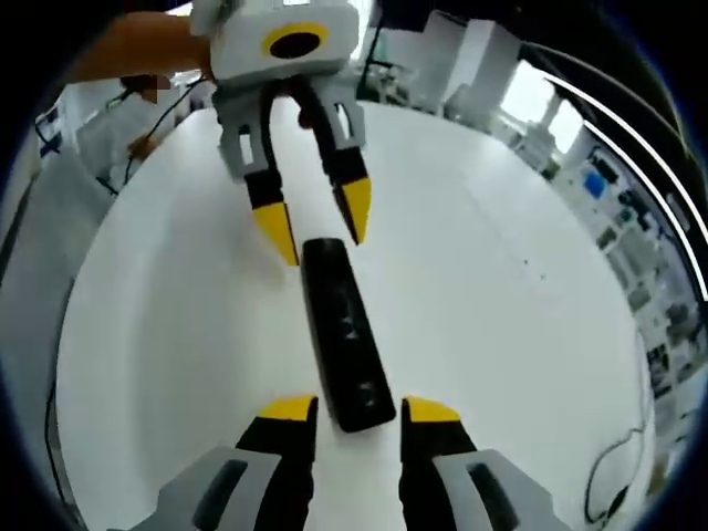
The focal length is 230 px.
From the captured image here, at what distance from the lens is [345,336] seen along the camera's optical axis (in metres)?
0.158

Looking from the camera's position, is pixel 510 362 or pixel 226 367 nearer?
pixel 226 367

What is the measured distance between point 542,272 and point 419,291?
0.772 feet

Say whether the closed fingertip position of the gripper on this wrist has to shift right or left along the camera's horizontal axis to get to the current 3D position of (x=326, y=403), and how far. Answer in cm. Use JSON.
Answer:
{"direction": "left", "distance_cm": 3.1}

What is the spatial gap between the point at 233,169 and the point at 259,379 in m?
0.143

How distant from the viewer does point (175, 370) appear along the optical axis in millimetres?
130

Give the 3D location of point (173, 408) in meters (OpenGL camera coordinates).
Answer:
(-0.134, -0.092, -0.113)

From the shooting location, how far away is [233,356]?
148mm

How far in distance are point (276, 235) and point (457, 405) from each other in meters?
0.188

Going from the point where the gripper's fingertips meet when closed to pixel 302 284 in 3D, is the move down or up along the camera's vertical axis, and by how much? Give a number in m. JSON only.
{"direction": "up", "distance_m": 0.054}

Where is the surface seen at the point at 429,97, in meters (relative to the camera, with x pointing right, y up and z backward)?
(0.774, 1.952, -1.799)

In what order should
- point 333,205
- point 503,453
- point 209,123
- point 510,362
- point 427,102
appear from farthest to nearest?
point 427,102 → point 209,123 → point 333,205 → point 510,362 → point 503,453

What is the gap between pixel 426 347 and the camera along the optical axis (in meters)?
0.180

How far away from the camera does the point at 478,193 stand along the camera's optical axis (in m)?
0.351

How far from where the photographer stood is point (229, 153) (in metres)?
0.118

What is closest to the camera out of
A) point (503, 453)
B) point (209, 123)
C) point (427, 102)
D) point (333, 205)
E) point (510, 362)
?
point (503, 453)

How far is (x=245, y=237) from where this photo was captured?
0.678 ft

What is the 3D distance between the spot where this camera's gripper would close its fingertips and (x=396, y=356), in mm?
48

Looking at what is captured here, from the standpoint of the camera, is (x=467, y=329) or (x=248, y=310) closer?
(x=248, y=310)

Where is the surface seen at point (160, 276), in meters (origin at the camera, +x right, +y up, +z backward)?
(-0.185, 0.007, -0.165)

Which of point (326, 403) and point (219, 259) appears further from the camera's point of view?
point (219, 259)

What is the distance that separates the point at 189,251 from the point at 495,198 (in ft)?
1.543

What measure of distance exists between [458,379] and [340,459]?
112mm

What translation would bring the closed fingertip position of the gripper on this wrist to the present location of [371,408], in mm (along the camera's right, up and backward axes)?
(-2, -24, -5)

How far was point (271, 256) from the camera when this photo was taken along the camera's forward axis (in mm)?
201

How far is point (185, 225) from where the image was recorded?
0.202 metres

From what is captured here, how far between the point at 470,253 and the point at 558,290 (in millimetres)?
183
